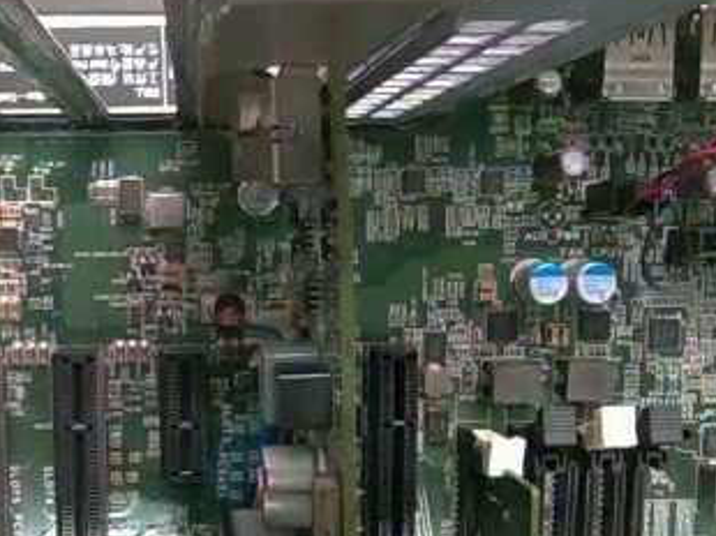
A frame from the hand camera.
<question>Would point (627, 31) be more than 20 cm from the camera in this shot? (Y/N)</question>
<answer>N</answer>
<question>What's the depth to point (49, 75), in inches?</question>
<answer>approx. 4.8 in</answer>
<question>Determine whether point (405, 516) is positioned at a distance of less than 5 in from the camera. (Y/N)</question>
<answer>N</answer>
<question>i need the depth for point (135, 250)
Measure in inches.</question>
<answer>approx. 6.9 in</answer>
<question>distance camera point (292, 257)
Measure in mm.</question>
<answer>approx. 181 mm</answer>
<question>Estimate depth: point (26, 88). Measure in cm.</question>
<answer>approx. 17.3 cm</answer>
